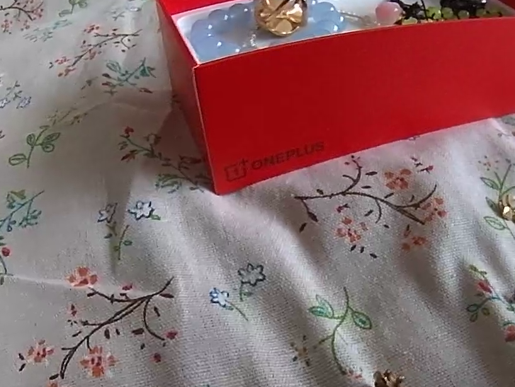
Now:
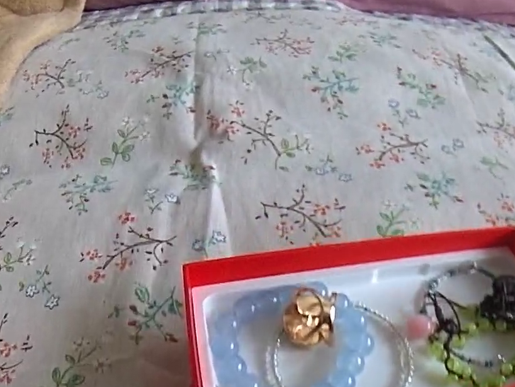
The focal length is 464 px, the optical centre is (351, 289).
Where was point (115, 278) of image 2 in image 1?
[85, 66]
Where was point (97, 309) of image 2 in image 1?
[70, 90]
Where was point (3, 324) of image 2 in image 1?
out of view
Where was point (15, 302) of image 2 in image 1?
out of view
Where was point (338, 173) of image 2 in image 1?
out of view
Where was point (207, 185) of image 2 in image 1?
out of view
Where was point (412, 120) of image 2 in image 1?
out of view
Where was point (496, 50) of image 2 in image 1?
out of view
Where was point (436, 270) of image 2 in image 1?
out of view
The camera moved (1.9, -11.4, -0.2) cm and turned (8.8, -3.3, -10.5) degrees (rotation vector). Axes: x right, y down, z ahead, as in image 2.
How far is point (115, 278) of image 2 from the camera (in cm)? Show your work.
Match in image 1: (85, 66)
Lens distortion: too large to triangulate
Depth by eye: about 24.6 cm
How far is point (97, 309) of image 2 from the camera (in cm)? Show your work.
Match in image 1: (70, 90)
Lens distortion: too large to triangulate
Depth by eye: about 23.2 cm
